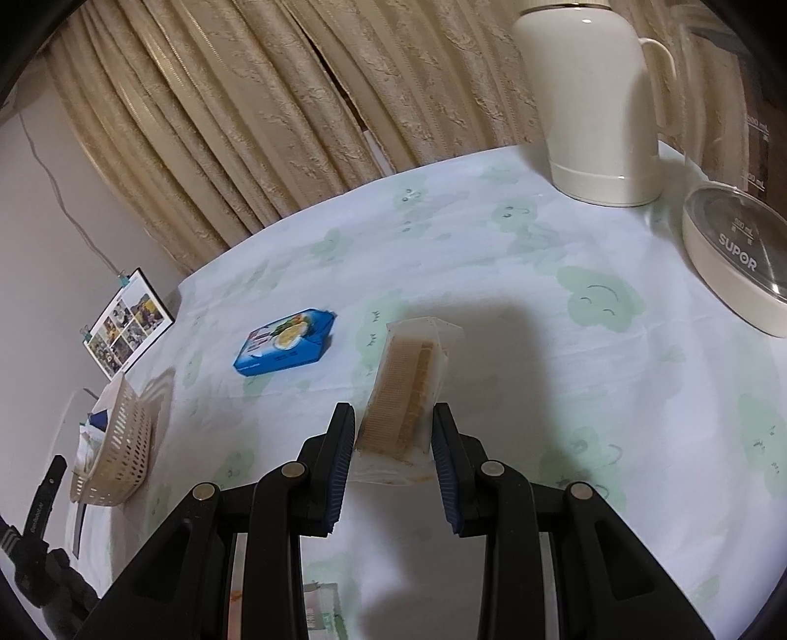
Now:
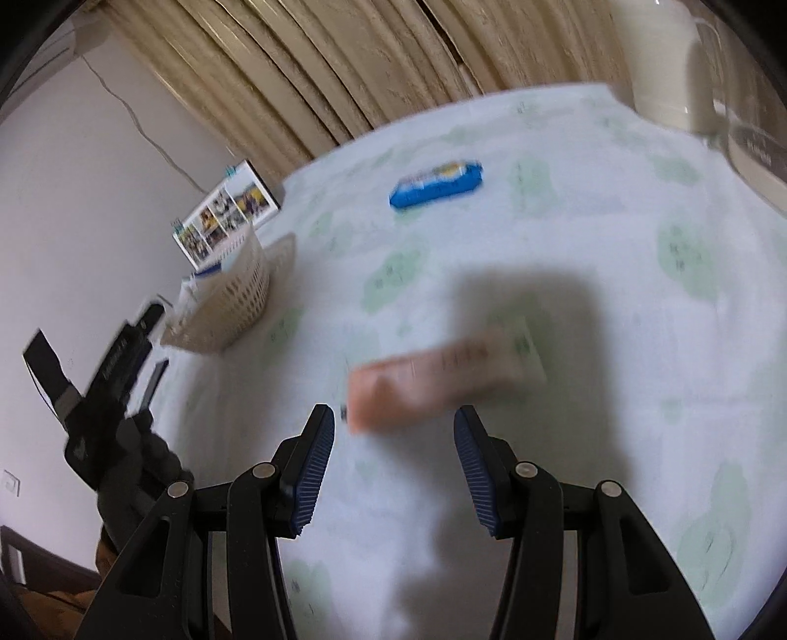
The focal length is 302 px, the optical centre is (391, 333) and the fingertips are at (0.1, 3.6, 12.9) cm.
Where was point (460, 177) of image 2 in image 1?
[298, 344]
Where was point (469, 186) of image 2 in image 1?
[309, 356]
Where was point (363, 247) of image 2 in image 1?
[213, 424]
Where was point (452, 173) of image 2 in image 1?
[287, 339]
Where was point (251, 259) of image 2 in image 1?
[128, 409]
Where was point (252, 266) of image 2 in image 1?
[129, 417]
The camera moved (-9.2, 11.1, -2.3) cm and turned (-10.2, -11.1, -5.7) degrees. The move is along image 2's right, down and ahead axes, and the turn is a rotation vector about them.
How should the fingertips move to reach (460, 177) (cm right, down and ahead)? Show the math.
Match in image 1: (298, 344)
Lens distortion: too large to triangulate
Estimated depth ≈ 25.0 cm
Right of the camera ≈ 6.4 cm
Down from the camera ≈ -14.6 cm
From the fingertips = (right, down, depth) - fingertips = (6.4, -14.6, 25.0) - (0.1, 3.6, 12.9) = (6.3, -18.2, 12.1) cm
Is that point where the fingertips would close? no
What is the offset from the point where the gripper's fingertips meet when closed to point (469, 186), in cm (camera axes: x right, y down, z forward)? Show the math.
Match in image 1: (309, 356)
Lens distortion: too large to triangulate
Estimated depth ≈ 25.5 cm
Right of the camera ≈ 7.3 cm
Down from the camera ≈ -13.9 cm
From the fingertips = (right, down, depth) - fingertips = (7.3, -13.9, 25.5) - (0.1, 3.6, 12.9) = (7.2, -17.5, 12.6) cm
Is that point where the fingertips would close? no
